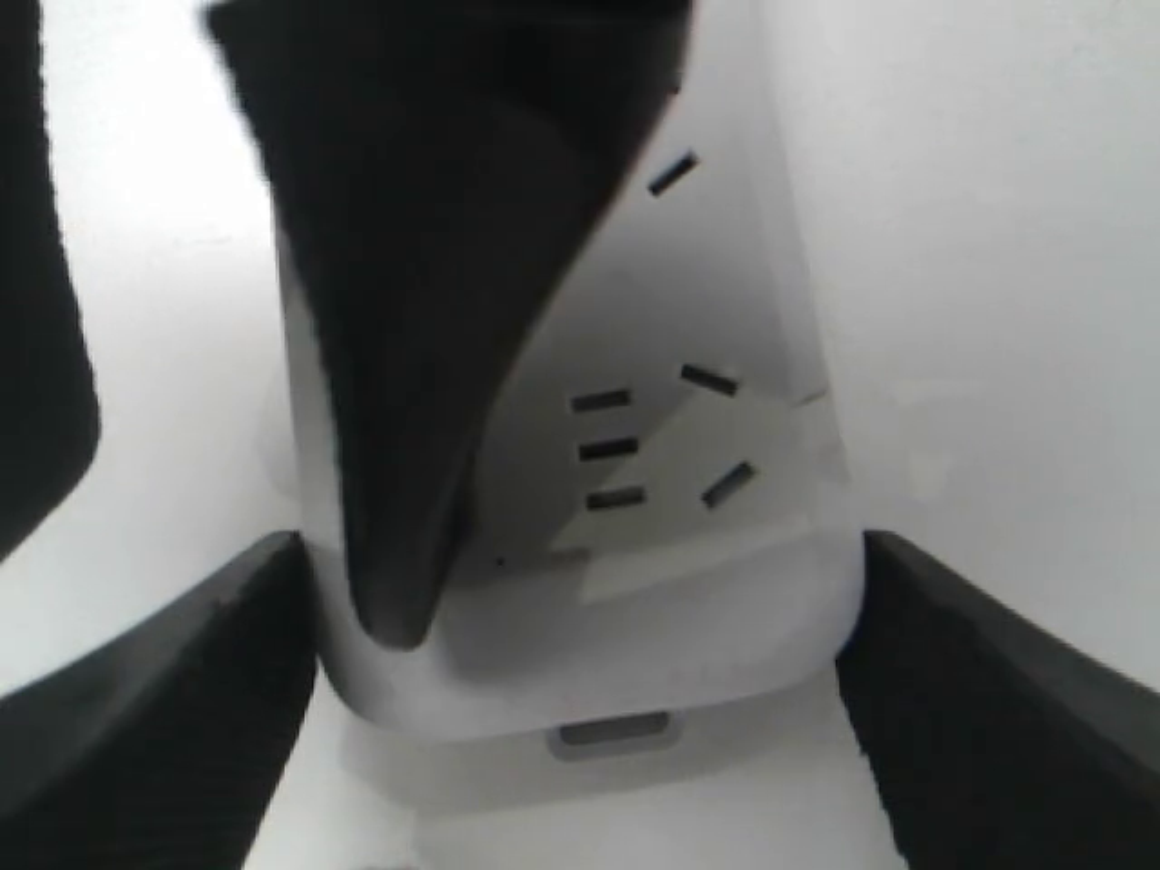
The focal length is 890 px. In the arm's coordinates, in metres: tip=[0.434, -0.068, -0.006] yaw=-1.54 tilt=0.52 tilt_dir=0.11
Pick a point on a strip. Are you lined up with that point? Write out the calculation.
Strip: at (729, 484)
Where the gripper would land: (589, 632)
Gap right in the picture ≈ 0.018 m
Gap up in the picture ≈ 0.019 m
Picture right, in the arm's axes = (cos(yaw), sin(yaw)) = (cos(-1.54), sin(-1.54)) = (0.031, -1.000)
Picture up, in the arm's axes = (-sin(yaw), cos(yaw)) = (1.000, 0.031)
Move = gap right * picture right + gap up * picture up = 0.018 * (0.031, -1.000) + 0.019 * (1.000, 0.031) = (0.020, -0.017) m
Target = tip + move = (0.434, -0.068) + (0.020, -0.017) = (0.454, -0.085) m
Length of the move = sqrt(0.020^2 + (-0.017)^2) = 0.026 m
Lined up (within 0.02 m)? 0.026 >= 0.02, so no
